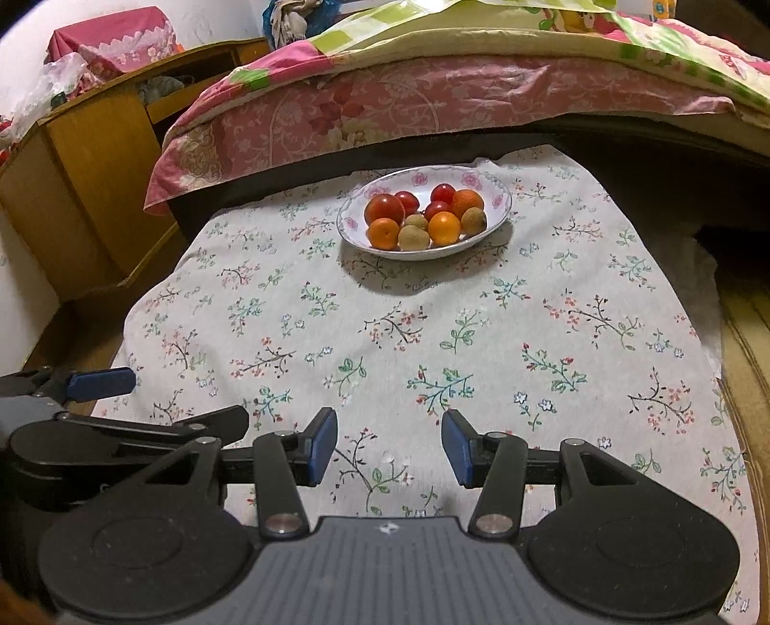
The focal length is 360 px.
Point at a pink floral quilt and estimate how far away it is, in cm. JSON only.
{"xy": [434, 99], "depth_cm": 41.1}
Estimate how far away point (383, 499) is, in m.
0.202
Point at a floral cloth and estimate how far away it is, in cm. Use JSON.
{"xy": [409, 332], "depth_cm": 28.9}
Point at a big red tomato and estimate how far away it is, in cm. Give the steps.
Position in the image: (383, 208)
Opposite edges: (364, 209), (404, 208)
Apparent span = √((404 - 364)² + (209 - 208)²) = 40 px
True span ≈ 4.1 cm
Depth = focal length × true span / apparent span = 360 × 4.1 / 40 = 36.9 cm
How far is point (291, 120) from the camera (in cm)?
44.2
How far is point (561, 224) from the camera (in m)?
0.340
